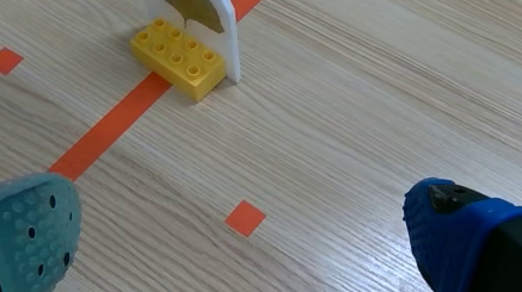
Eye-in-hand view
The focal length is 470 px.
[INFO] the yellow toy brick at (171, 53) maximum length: 6.8 cm
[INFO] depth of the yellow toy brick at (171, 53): 33.5 cm
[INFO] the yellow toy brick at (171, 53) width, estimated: 3.5 cm
